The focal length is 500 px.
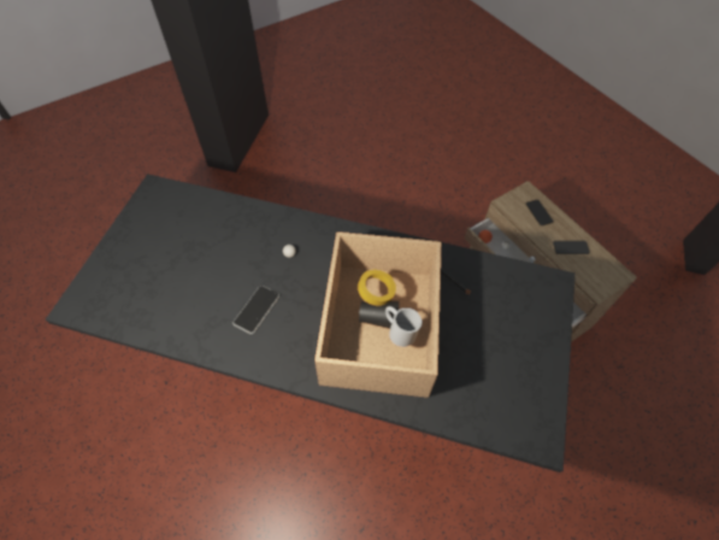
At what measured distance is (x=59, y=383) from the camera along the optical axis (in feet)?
7.57

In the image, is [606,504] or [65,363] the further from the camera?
[65,363]

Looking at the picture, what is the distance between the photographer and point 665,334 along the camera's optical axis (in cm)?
248.1

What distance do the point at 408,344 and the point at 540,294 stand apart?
18.74 inches

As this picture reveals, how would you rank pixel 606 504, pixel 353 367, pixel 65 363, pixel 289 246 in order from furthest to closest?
1. pixel 65 363
2. pixel 606 504
3. pixel 289 246
4. pixel 353 367

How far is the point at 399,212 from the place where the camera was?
2879 millimetres

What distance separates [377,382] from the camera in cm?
131.0

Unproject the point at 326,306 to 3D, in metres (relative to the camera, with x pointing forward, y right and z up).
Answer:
(1.315, -0.086, -0.097)

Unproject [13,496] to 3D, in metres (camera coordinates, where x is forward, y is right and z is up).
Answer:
(2.048, -1.428, -0.933)

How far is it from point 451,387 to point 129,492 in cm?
151.1

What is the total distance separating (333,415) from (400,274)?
3.157 ft

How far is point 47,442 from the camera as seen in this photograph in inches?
85.17

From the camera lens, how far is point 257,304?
1500 mm

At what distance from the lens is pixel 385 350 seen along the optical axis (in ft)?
4.70

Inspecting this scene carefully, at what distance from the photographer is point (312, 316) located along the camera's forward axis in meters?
1.49

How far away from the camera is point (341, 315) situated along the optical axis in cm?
149.0

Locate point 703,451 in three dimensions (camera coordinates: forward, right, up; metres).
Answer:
(2.181, 1.494, -0.786)

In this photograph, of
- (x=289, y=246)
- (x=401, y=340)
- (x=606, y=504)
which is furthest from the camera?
(x=606, y=504)

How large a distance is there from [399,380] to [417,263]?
0.39m

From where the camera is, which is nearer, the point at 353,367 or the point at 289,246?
the point at 353,367

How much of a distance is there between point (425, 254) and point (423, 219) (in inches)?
55.36

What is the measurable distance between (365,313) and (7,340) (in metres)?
2.02

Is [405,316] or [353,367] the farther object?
[405,316]
